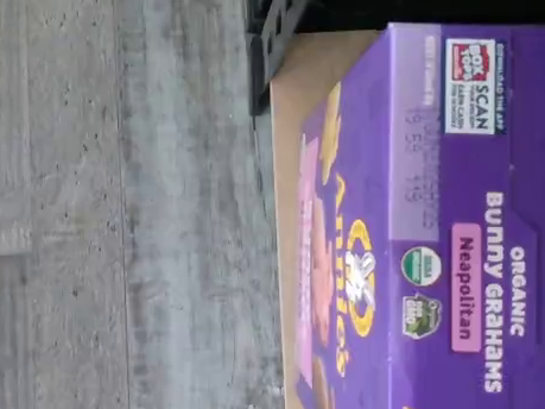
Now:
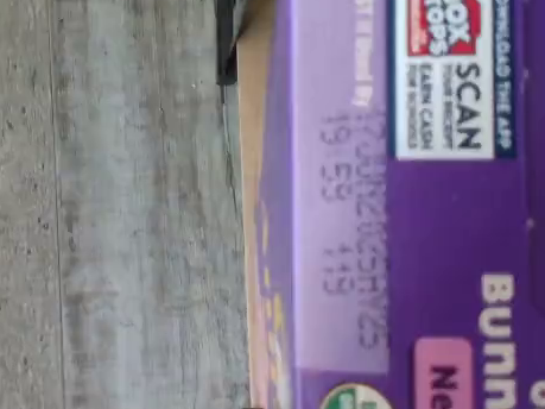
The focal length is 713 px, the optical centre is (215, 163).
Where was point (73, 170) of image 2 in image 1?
[134, 183]
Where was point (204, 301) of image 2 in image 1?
[240, 289]
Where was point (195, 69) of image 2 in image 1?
[232, 103]
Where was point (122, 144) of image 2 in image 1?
[174, 163]
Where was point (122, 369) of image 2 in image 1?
[175, 344]
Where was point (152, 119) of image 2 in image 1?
[198, 142]
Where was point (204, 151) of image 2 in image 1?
[240, 168]
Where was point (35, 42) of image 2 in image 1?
[105, 82]
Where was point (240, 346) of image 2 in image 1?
[270, 326]
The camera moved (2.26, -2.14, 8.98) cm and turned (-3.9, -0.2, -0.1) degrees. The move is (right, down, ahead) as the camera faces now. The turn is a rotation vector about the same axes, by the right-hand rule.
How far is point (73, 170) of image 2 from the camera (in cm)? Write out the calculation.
In image 1: (134, 183)
Lens distortion: small
With the camera's turn undone = (134, 183) rotated by (3.9, 0.2, 0.1) degrees = (136, 134)
Shift in x = 136 - 73 = 63 px
Pixels from centre = 136 - 215 = -79 px
Depth = (focal length * move right - pixels from centre * move ahead) / shift = (713 * 2.26 - (-79) * 8.98) / 63 = (1611.38 - (-709.42)) / 63 = 2320.8 / 63 = 36.8 cm
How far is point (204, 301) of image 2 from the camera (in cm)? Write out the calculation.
In image 1: (240, 289)
Lens distortion: small
With the camera's turn undone = (240, 289) rotated by (3.9, 0.2, 0.1) degrees = (242, 240)
Shift in y = 240 - 301 = -61 px
Pixels from centre = 240 - 163 = 77 px
Depth = (focal length * move down - pixels from centre * move ahead) / shift = (713 * (-2.14) - 77 * 8.98) / (-61) = (-1525.82 - 691.46) / (-61) = -2217.28 / (-61) = 36.3 cm
